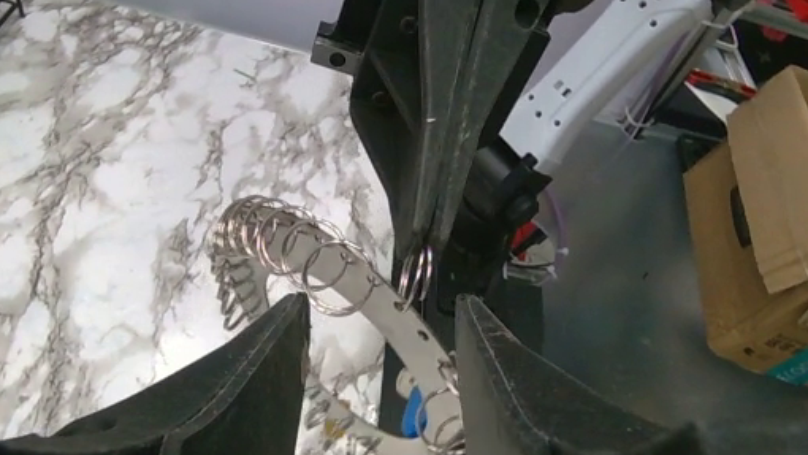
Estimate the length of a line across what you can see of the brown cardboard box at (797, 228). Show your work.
Actual size ≈ 34.5 cm
Edges: (797, 70), (797, 384)
Size in pixels = 384 - 70 = 314 px
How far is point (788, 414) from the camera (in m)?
0.65
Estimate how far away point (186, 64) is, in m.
0.73
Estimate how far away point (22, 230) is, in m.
0.55
